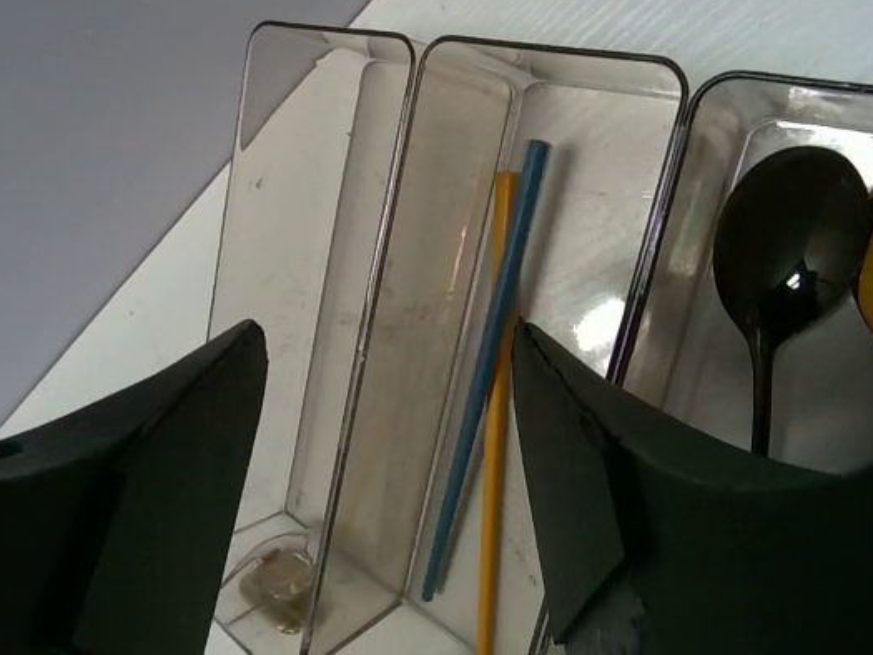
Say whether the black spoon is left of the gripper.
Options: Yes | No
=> No
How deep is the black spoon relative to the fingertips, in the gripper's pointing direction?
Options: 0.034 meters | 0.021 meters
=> 0.034 meters
